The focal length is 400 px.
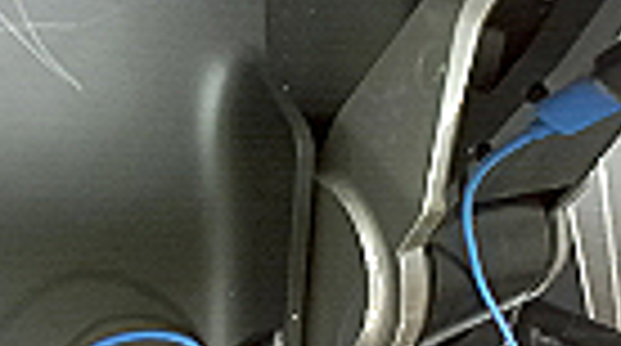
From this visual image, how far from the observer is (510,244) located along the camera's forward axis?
22.1 centimetres

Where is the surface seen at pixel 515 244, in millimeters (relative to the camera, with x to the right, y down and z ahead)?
(117, 41, 224)

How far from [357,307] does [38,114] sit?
0.543ft

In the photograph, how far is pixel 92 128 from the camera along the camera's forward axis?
0.188 meters

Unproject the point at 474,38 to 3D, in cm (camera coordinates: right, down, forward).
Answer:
(6.7, -5.5, 16.4)

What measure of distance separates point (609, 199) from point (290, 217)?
1412mm

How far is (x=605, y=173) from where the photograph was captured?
118.2 cm

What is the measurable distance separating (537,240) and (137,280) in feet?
0.749

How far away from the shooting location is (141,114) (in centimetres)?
19.9

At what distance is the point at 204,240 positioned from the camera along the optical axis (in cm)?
22.0

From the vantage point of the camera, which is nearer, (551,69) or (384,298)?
(551,69)

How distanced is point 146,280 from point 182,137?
7.5 centimetres

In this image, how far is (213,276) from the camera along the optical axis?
223 mm

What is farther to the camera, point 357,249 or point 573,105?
point 357,249

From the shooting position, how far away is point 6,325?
174mm

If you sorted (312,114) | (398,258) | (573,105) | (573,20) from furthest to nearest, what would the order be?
(312,114), (398,258), (573,20), (573,105)

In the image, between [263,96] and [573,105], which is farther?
[263,96]

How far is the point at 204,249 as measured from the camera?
220 mm

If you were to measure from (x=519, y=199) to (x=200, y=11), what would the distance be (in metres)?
0.208

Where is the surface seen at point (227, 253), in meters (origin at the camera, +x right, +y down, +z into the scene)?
(-0.046, 0.045, 0.223)

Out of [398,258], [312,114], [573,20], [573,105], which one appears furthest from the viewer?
[312,114]

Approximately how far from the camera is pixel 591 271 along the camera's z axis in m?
1.495

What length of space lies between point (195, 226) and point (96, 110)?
73 mm
